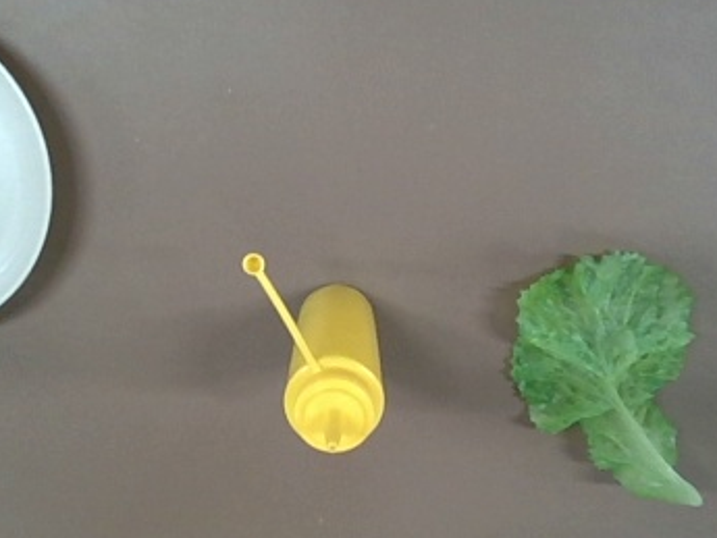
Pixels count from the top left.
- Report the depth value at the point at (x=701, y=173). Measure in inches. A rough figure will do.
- 19 in
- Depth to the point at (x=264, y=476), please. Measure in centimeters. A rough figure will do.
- 54 cm
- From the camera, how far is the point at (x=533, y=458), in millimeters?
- 536 mm
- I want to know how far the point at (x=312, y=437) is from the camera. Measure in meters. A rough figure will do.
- 0.37 m
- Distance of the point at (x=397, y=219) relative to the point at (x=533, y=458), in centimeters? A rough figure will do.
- 19 cm
